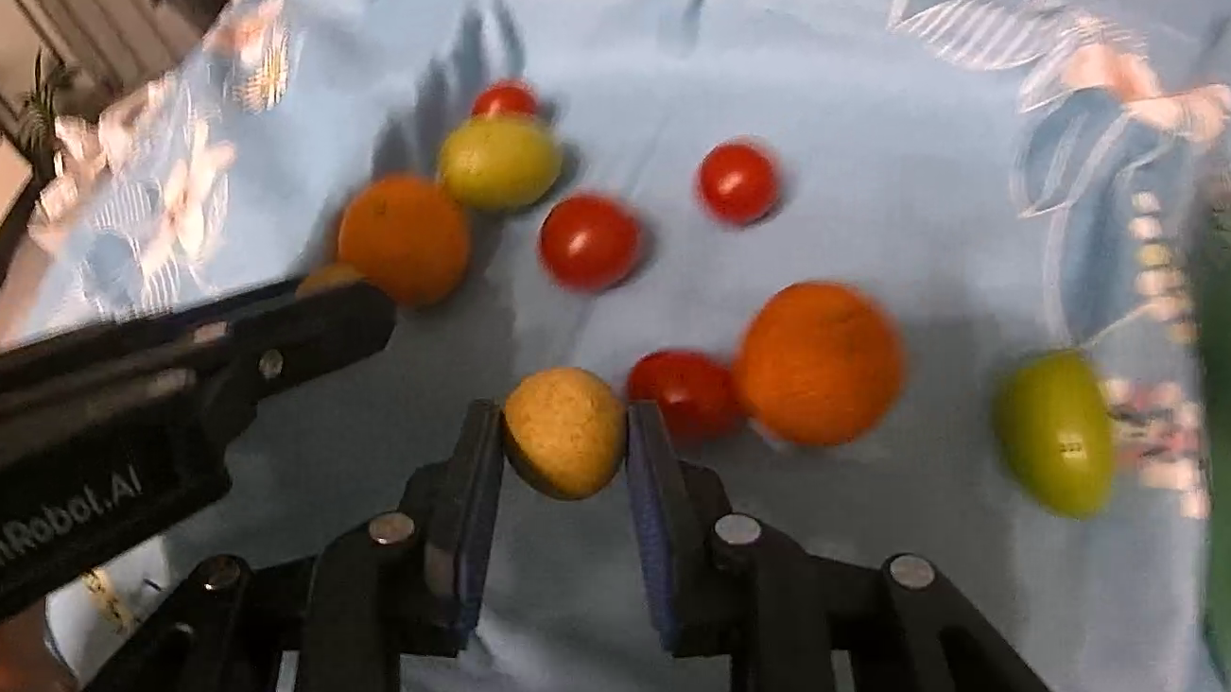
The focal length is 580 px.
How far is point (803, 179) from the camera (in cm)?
18.9
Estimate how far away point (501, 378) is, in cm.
17.5
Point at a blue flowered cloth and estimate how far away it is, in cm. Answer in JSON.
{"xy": [999, 80], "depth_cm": 17.8}
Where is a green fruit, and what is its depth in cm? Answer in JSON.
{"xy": [1051, 422], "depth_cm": 9.6}
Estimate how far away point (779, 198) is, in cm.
18.7
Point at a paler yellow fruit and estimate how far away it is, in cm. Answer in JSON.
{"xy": [563, 417], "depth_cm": 10.7}
